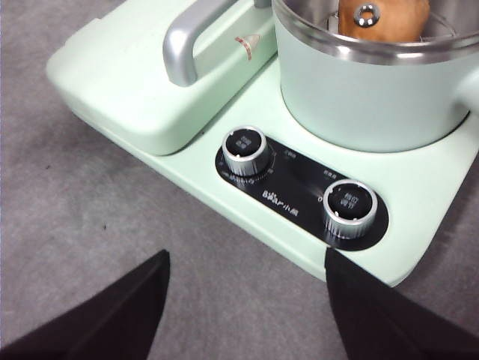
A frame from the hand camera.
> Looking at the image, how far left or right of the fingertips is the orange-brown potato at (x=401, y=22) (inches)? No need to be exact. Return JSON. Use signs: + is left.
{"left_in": -4}
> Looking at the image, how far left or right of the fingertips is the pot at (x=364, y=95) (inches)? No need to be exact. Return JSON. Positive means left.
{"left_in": -3}
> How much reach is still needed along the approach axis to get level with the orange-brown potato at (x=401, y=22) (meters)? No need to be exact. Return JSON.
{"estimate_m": 0.13}
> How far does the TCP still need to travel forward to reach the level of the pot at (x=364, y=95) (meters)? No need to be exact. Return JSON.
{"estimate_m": 0.10}
